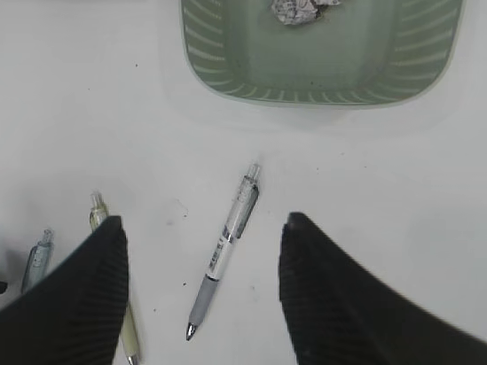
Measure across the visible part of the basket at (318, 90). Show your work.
Real size ~ 14.9 cm
Edges: (183, 23), (458, 23)
Apparent size = 458 - 183 = 275 px
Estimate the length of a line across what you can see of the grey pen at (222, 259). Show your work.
Real size ~ 15.0 cm
Edges: (192, 338), (258, 165)
Apparent size = sqrt((258 - 192)**2 + (338 - 165)**2) = 185 px
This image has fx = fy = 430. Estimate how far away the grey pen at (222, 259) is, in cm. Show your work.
Distance = focal length * real size / apparent size = 430 * 15.0 / 185 = 34.9 cm
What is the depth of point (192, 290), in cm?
35.4
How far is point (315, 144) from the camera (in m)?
0.332
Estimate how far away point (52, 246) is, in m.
0.376
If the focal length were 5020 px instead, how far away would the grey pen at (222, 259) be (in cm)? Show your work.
Distance = focal length * real size / apparent size = 5020 * 15.0 / 185 = 407.0 cm
